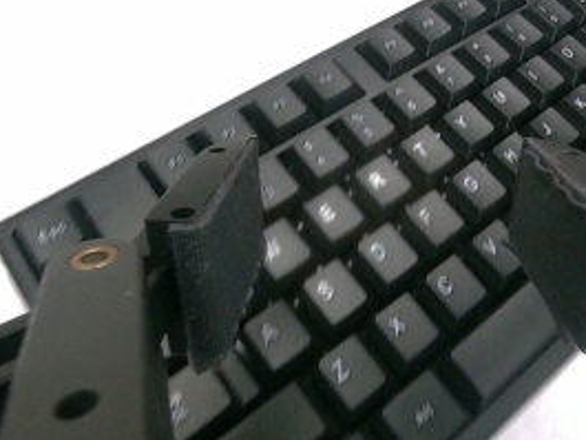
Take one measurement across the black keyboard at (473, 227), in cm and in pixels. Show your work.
Real span ≈ 12.8 cm
Opposite edges: (370, 29), (549, 372)
Span in pixels = √((549 − 370)² + (372 − 29)²) = 387 px
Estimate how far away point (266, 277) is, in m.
0.131
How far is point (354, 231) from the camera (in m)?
0.140
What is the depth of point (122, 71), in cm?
17.9
